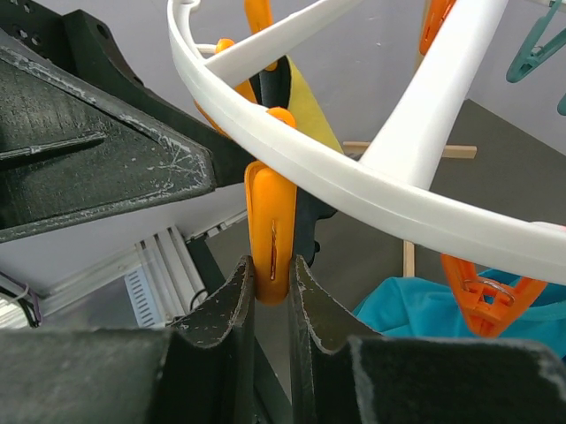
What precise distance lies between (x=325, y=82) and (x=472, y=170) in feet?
1.148

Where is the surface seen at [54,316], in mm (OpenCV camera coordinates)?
(-426, 190, 639)

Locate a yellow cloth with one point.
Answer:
(311, 110)

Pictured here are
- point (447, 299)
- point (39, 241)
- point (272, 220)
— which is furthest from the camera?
point (39, 241)

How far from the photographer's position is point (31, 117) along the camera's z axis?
0.104 m

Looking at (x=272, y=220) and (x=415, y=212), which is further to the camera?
(x=272, y=220)

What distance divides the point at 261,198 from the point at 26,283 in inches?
27.88

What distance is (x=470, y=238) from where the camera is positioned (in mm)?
91

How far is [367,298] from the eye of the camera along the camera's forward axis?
55.6cm

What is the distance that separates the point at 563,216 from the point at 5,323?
1.028m

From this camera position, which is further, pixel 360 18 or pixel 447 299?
pixel 360 18

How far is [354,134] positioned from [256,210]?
0.729 metres

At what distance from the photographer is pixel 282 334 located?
564mm

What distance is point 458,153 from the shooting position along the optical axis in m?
0.718

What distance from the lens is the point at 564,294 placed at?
31.1cm

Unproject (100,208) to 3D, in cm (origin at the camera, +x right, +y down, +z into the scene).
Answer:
(-5.6, -0.2, 10.6)

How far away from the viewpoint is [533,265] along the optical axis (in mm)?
92

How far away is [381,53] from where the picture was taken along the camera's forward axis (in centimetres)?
68.6
